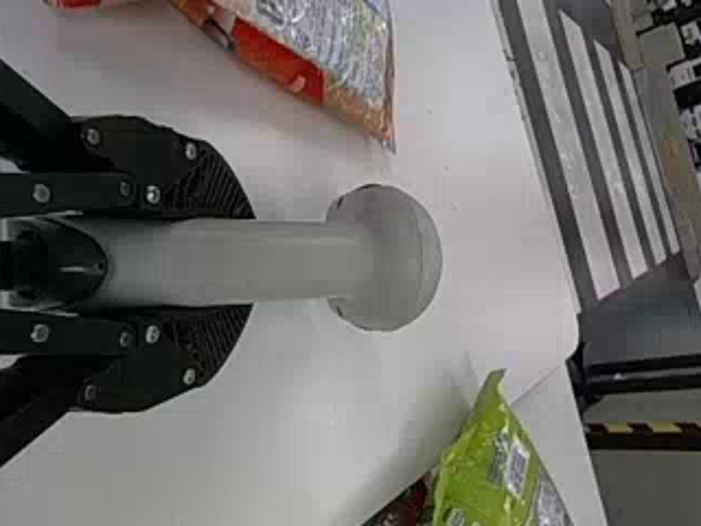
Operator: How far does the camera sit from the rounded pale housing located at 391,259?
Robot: 247 millimeters.
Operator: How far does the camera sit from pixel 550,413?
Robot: 557 millimeters.
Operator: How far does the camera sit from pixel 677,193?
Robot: 5533 millimeters.
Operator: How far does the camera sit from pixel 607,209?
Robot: 3396 millimeters.
